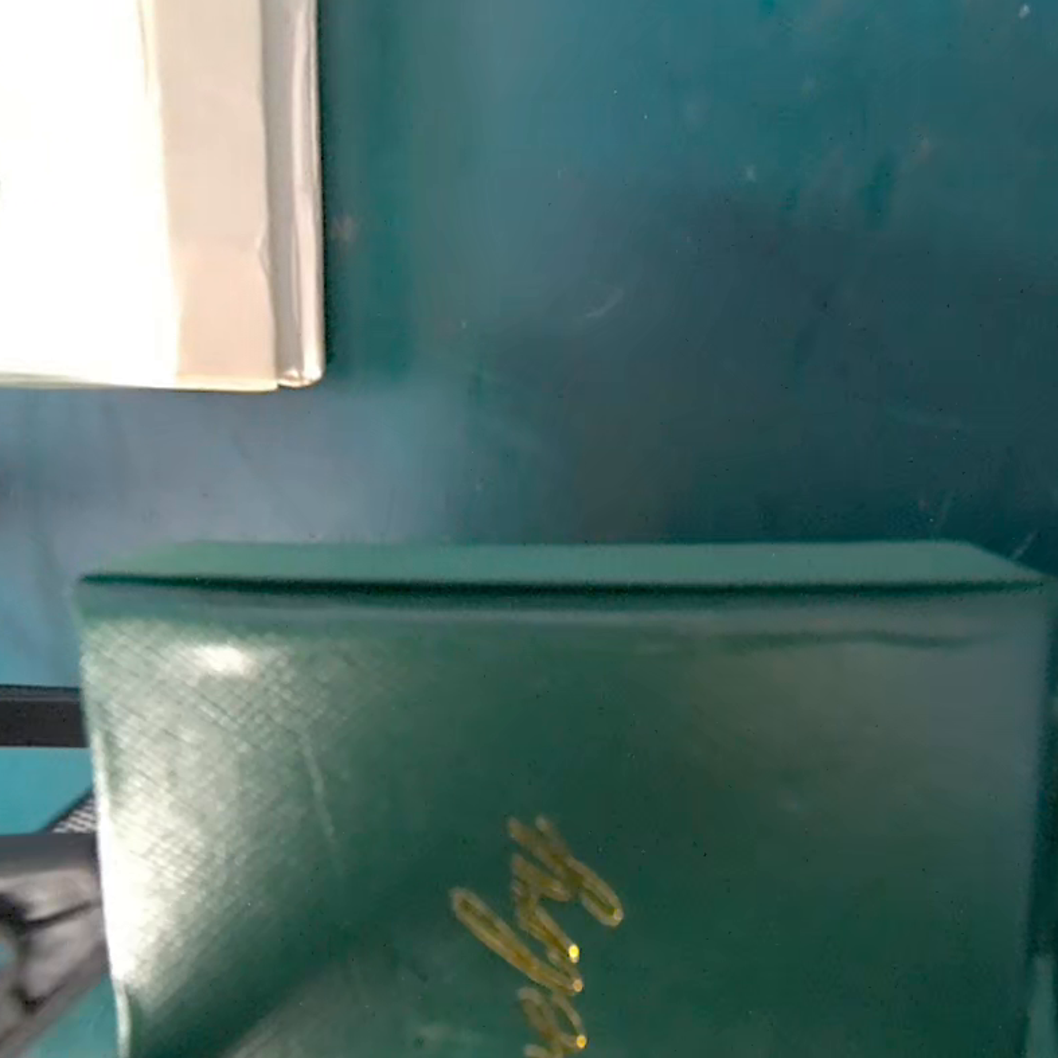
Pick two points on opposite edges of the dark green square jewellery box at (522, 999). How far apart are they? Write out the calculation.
Real size: about 7.6 cm
Edges: (124, 999), (1029, 999)
Size in pixels = 1029 - 124 = 905 px
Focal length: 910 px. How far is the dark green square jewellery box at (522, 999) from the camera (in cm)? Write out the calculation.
Depth = focal length * real size / size in pixels = 910 * 7.6 / 905 = 7.6 cm
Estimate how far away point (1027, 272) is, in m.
0.098
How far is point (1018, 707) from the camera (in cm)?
6.9
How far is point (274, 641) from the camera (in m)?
0.072
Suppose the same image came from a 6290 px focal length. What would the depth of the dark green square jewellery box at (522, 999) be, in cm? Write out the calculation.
Depth = focal length * real size / size in pixels = 6290 * 7.6 / 905 = 52.8 cm
